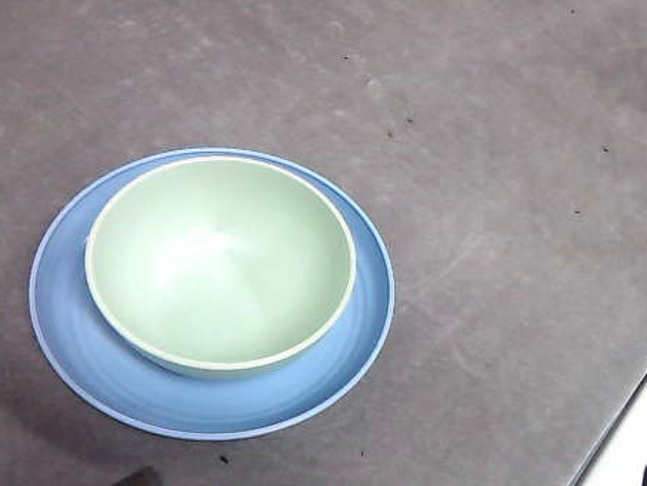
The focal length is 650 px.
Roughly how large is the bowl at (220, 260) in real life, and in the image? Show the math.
Real span ≈ 14.1 cm
Edge pixels: (84, 266), (354, 266)
Span in the image = 354 - 84 = 270 px
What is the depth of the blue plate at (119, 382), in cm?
35.7
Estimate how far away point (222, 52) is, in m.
0.506
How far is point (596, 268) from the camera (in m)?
0.472
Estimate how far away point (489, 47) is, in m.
0.580
